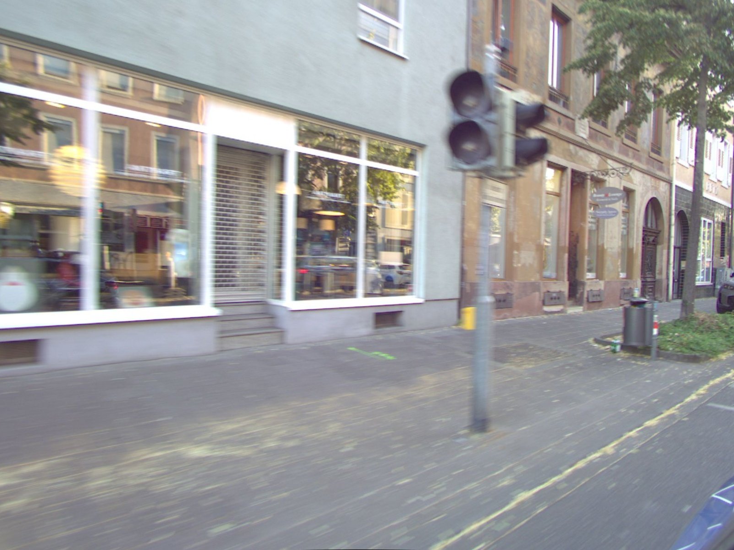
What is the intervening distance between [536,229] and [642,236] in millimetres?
6971

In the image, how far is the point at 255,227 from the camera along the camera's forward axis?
7.72 m

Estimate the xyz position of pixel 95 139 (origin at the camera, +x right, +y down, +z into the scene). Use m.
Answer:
(-3.03, -1.46, 5.00)

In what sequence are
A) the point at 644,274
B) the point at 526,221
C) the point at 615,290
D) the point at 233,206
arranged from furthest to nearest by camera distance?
the point at 644,274 > the point at 615,290 > the point at 526,221 > the point at 233,206

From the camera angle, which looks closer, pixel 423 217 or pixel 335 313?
pixel 335 313

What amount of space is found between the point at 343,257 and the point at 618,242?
10.4 m

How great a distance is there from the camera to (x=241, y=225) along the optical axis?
22.1 feet

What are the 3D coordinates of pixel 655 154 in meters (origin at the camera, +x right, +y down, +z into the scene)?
(10.23, -4.12, 16.28)

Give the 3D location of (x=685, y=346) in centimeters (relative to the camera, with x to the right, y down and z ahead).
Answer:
(506, 109, 733)

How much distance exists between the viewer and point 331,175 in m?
11.5

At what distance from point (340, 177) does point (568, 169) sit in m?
6.09

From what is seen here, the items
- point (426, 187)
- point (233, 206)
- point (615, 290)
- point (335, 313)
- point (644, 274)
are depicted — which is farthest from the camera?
point (644, 274)

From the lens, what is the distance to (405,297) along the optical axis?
8.24 meters

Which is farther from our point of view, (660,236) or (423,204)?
(660,236)

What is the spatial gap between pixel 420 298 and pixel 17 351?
5877 mm

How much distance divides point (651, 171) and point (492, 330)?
1155 centimetres

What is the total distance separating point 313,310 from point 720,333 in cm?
736

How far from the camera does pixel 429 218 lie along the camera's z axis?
330 inches

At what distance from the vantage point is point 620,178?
14.2 meters

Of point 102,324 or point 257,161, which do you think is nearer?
point 102,324

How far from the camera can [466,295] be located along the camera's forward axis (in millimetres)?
9233

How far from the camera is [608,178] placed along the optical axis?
1373 centimetres

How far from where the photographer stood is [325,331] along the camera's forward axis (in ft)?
22.8
